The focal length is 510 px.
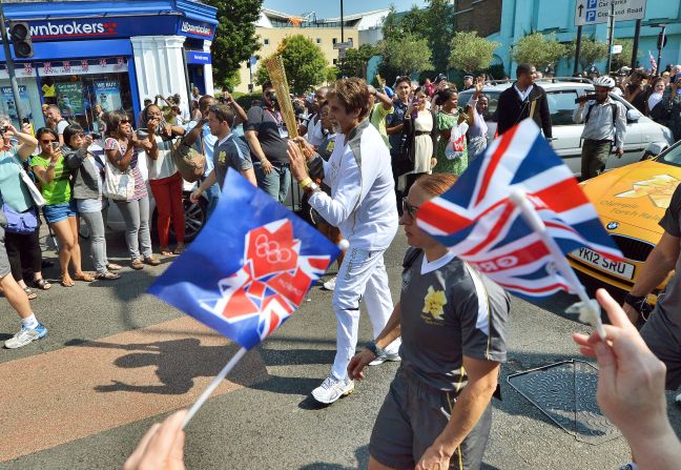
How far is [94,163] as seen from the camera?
5844 mm

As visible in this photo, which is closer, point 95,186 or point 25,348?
point 25,348

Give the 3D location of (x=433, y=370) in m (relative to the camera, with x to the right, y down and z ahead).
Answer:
(0.36, 0.53, 2.00)

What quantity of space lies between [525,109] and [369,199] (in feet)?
17.2

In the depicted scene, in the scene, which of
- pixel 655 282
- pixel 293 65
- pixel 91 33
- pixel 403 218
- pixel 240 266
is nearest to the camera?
pixel 240 266

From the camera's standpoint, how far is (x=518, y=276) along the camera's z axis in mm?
1408

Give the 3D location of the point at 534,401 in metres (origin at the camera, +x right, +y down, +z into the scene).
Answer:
(1.30, 1.12, 3.45)

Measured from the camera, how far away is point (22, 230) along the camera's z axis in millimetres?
5250

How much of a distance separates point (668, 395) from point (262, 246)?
3270mm

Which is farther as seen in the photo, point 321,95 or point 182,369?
point 321,95

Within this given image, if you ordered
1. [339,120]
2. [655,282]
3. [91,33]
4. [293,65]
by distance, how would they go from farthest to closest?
[293,65], [91,33], [339,120], [655,282]

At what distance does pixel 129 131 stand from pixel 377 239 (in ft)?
13.1

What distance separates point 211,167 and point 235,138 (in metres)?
1.71

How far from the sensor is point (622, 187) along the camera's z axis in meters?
4.96

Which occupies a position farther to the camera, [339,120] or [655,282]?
[339,120]

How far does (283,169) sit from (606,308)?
5.51 metres

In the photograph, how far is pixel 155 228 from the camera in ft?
24.1

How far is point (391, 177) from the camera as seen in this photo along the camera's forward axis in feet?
11.4

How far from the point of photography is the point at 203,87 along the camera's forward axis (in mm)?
19797

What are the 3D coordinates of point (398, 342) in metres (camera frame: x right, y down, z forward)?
(0.47, 0.86, 4.14)

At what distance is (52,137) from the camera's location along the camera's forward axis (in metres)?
5.39

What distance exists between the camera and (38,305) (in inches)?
210

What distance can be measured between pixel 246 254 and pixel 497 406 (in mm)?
2510
